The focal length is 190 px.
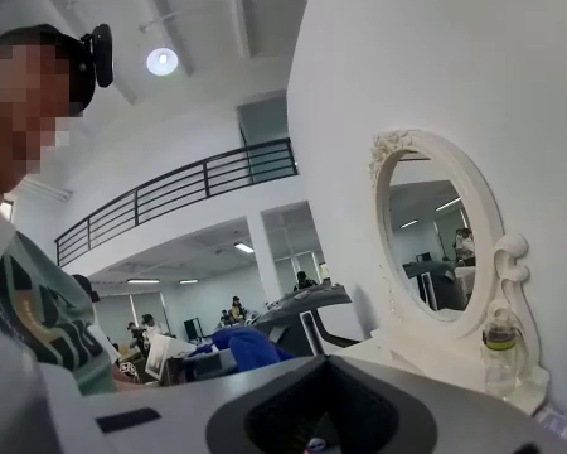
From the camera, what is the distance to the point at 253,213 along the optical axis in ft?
10.563

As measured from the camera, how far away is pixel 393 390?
4.8 cm

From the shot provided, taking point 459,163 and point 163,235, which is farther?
point 163,235

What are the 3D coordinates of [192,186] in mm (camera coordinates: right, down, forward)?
(-1718, -791, 3593)

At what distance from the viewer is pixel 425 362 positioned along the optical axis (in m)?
0.405

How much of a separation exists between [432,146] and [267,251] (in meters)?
2.779

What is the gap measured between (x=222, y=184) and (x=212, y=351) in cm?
362.3

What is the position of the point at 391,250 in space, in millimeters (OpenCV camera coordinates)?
(480, 94, 760)

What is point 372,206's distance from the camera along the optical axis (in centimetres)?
82.1

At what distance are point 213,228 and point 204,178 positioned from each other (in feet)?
3.299

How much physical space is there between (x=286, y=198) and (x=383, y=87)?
2644mm

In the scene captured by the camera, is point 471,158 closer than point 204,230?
Yes

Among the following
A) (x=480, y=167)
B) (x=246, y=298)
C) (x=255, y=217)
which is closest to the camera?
(x=480, y=167)

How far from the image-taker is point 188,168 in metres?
3.687

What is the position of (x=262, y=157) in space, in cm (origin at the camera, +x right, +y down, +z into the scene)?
(-41.2, -132.3, 366.3)

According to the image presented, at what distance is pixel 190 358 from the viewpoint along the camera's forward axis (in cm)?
18.8

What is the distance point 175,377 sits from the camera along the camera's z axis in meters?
0.184

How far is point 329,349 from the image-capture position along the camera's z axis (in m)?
1.060

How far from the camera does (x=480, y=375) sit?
0.715 ft

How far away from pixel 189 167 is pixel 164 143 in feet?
3.271

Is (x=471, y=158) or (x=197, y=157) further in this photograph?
(x=197, y=157)

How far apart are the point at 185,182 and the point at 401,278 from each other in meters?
3.919

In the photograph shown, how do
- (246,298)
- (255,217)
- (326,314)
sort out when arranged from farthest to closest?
(246,298)
(255,217)
(326,314)
